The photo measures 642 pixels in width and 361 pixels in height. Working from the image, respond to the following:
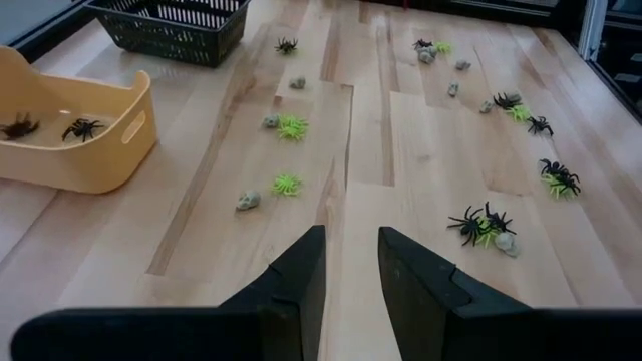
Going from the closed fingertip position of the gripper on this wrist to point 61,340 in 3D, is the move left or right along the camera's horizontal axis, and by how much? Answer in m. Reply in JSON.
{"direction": "left", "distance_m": 0.039}

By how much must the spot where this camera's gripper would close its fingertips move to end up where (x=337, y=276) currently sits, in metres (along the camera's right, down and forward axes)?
(0.000, 0.047, 0.121)

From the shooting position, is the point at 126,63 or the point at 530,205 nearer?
the point at 530,205

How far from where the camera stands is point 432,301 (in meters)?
0.066

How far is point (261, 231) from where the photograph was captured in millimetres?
248

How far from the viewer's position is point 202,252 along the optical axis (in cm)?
23.1

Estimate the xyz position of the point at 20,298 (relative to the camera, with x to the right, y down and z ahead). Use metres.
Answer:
(-0.187, 0.071, 0.199)

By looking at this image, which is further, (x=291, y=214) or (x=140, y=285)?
(x=291, y=214)

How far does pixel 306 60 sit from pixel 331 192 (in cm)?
21.9

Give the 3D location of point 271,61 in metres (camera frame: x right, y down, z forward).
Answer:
(-0.066, -0.154, 0.409)

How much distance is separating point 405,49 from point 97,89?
385 millimetres

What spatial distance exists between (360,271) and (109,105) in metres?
0.267

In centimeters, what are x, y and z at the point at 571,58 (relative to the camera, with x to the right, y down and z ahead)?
(39.2, -19.8, 50.9)

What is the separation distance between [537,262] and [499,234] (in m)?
0.034

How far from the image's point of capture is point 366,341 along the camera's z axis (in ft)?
0.666

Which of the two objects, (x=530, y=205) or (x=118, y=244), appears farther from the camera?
(x=530, y=205)

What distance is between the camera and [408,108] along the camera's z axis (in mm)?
374

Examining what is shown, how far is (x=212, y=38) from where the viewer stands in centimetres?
34.9

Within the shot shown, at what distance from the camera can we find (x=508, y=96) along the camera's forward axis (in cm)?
40.7

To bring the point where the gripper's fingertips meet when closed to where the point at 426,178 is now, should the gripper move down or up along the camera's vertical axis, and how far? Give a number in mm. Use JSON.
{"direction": "up", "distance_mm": 23}

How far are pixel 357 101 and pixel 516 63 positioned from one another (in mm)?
280

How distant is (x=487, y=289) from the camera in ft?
0.213

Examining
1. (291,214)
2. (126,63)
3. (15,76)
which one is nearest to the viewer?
(291,214)

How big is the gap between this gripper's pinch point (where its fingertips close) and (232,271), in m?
0.143

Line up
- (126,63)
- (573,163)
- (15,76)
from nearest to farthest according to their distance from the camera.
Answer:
(15,76)
(573,163)
(126,63)

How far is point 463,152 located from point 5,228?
389 millimetres

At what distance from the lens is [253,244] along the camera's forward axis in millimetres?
240
